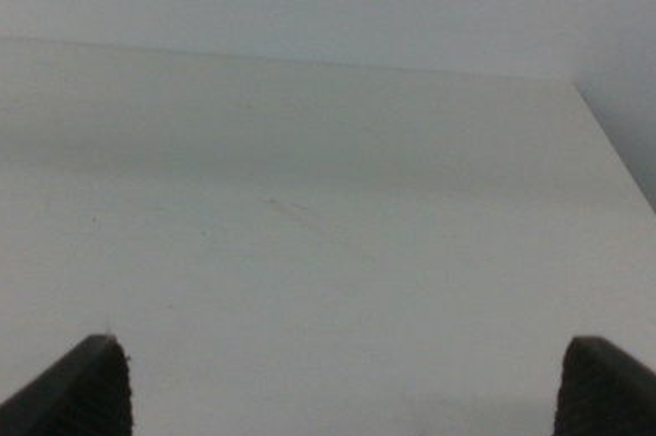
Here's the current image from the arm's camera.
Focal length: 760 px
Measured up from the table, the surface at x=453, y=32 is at 3.7 cm.
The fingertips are 14.7 cm off the table.
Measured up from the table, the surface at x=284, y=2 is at 5.2 cm.
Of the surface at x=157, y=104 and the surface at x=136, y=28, the surface at x=157, y=104 is lower.
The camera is 23.4 cm above the table.
